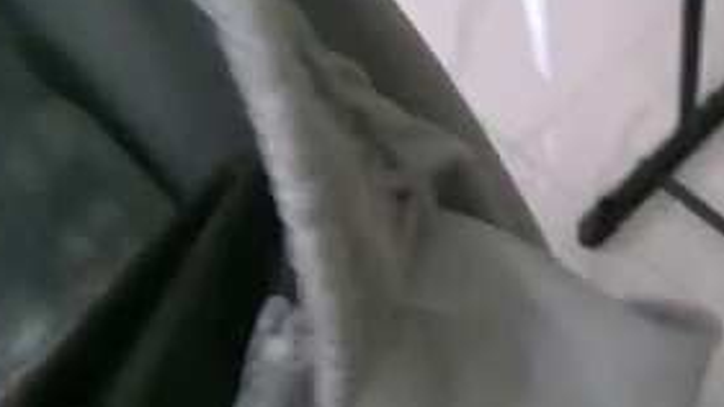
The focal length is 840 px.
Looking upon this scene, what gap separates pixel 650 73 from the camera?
3.932 feet

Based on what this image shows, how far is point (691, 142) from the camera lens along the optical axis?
3.609 feet

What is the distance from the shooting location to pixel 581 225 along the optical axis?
1106 millimetres

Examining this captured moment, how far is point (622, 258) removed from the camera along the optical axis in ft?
3.54

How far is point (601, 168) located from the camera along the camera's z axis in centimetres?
115.3

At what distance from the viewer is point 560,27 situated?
4.215 feet

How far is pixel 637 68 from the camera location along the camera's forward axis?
120.9 centimetres
